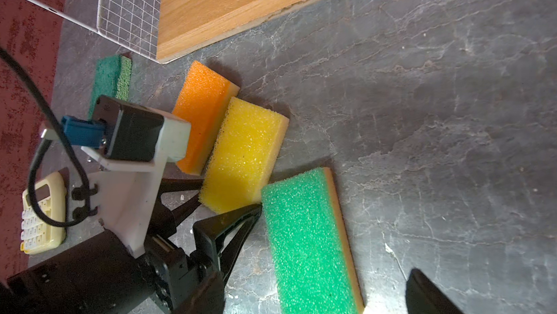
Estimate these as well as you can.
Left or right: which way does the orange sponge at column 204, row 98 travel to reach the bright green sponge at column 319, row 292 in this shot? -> Right
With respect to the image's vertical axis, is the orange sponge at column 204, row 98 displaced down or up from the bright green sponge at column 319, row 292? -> Up
